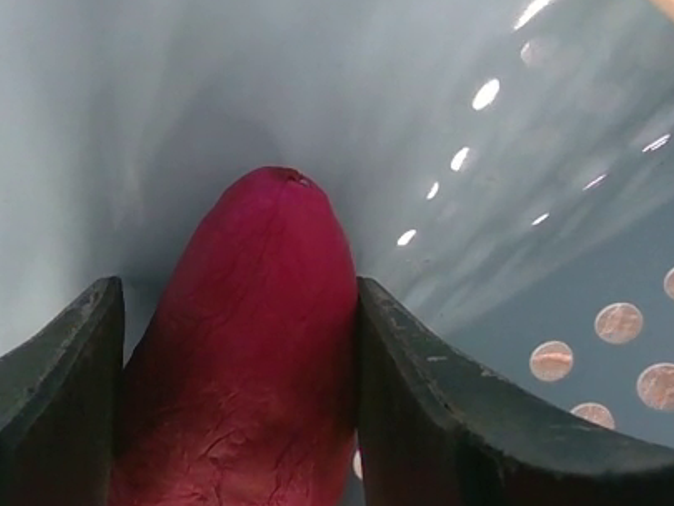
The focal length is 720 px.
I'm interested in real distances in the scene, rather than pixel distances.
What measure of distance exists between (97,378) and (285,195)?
0.145ft

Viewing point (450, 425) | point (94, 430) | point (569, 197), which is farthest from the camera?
point (569, 197)

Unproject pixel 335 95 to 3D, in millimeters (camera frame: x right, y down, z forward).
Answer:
(-1, -28, 129)

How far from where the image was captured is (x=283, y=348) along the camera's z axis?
0.124m

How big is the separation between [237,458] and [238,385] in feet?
0.042

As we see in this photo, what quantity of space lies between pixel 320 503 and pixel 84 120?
8.0 centimetres

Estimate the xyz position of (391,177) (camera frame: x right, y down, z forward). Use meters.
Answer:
(0.010, -0.015, 0.142)

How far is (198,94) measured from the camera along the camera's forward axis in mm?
123

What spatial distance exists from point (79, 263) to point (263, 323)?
0.144 ft

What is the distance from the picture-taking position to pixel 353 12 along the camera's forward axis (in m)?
0.120

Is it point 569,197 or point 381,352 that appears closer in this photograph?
point 381,352

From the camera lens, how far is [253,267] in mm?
122

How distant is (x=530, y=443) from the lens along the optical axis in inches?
2.91

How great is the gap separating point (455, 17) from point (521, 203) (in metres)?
0.045

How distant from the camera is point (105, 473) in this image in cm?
11.6

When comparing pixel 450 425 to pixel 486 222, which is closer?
pixel 450 425

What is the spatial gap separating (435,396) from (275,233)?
4.5cm

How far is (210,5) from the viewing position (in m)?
0.114

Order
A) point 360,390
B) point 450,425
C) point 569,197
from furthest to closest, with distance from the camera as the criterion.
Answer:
point 569,197
point 360,390
point 450,425

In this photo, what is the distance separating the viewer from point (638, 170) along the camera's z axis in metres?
0.152

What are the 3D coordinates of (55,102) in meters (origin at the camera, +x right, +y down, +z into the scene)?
(-0.049, -0.026, 0.119)

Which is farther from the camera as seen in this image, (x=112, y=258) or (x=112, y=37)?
(x=112, y=258)

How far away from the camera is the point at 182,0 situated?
0.113m
